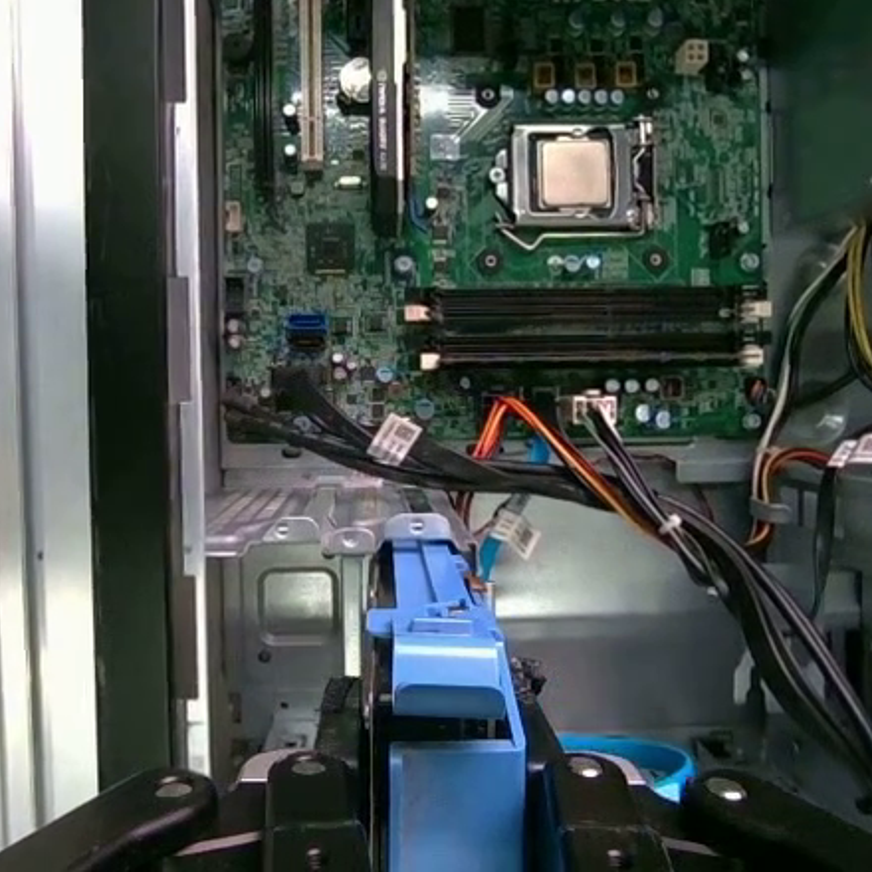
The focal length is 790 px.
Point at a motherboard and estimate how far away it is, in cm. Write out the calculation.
Pixel: (492, 127)
Edges: (224, 180), (763, 180)
Apparent span = 763 - 224 = 539 px
Real span ≈ 24.4 cm
Distance from the camera = focal length * real span / apparent span = 790 * 24.4 / 539 = 35.8 cm
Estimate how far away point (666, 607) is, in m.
0.374
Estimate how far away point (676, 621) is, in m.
0.374
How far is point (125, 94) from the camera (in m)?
0.192
